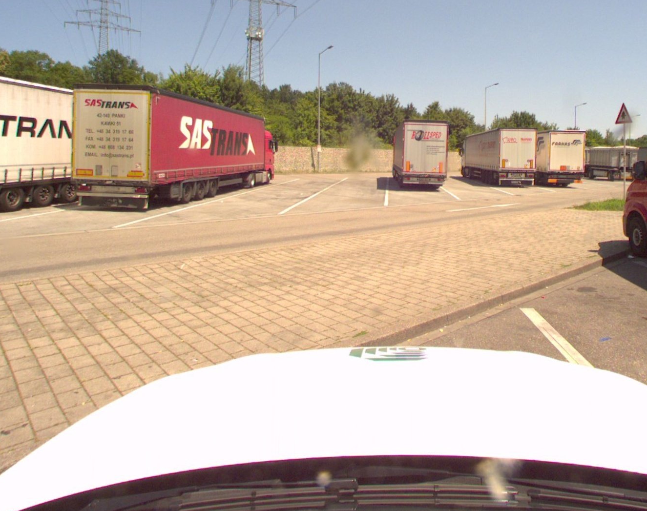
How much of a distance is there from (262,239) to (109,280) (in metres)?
4.13

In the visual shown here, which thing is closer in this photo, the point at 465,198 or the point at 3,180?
the point at 3,180

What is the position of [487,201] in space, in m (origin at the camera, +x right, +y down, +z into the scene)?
(7.33, -2.33, 20.29)

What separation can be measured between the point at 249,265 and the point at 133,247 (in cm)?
378

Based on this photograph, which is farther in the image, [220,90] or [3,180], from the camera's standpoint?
[220,90]

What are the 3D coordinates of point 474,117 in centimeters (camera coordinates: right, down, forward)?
(2335, -2064, 6811)

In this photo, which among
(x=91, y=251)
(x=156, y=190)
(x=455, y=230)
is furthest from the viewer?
(x=156, y=190)

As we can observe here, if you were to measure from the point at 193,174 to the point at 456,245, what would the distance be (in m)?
13.2

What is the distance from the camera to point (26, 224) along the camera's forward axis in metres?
13.5

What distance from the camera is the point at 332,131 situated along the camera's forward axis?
51.8 m

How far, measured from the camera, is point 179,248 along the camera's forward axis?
30.3 ft

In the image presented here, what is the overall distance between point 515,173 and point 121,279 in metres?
29.1

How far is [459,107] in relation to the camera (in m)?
69.6

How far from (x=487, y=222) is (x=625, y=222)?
140 inches

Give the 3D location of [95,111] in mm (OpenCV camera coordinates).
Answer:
(-7127, -4575, 15460)

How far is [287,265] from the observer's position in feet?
22.6

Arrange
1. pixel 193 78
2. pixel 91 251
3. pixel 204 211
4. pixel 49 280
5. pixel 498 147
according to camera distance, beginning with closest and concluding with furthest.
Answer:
pixel 49 280 < pixel 91 251 < pixel 204 211 < pixel 498 147 < pixel 193 78

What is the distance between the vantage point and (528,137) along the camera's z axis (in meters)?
29.5

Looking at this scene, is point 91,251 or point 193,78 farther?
point 193,78

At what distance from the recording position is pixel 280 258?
7.41 m

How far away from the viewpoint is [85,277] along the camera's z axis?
637 cm

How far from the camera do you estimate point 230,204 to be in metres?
18.8

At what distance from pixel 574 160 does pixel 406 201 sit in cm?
1732
